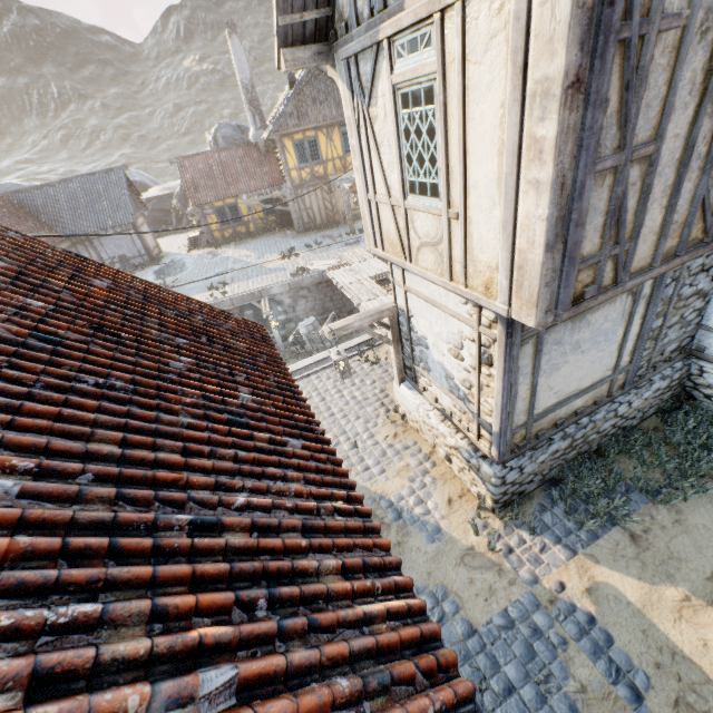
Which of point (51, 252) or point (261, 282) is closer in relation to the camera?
point (51, 252)

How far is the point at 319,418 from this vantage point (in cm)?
920

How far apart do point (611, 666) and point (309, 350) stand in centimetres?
1421

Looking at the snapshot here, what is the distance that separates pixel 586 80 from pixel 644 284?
3889 mm

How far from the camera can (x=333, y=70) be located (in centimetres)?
570

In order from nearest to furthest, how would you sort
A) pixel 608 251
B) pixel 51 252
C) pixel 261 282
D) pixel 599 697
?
pixel 608 251 < pixel 599 697 < pixel 51 252 < pixel 261 282

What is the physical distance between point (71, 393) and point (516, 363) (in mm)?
4906

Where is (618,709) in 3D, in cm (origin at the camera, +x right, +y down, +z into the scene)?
(309, 415, 420)

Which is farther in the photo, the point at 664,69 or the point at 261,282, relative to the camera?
the point at 261,282

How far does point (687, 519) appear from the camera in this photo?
5707 millimetres

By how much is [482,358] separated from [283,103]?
24.3 meters

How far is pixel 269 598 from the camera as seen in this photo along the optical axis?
2191 millimetres

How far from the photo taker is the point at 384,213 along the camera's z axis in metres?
5.83

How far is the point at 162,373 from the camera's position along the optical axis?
3775 mm

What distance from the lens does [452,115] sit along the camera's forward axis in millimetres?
3734

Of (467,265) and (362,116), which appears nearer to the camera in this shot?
(467,265)

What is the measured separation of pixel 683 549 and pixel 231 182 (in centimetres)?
2861

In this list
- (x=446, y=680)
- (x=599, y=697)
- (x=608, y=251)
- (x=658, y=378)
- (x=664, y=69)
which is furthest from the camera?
(x=658, y=378)

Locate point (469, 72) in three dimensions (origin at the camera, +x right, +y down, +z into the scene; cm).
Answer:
(106, -267, 335)

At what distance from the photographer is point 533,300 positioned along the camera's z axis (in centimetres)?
372

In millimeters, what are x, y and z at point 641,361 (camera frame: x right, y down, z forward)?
(5168, 91, 6473)

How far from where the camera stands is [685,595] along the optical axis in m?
4.94

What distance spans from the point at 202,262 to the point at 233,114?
70559 millimetres
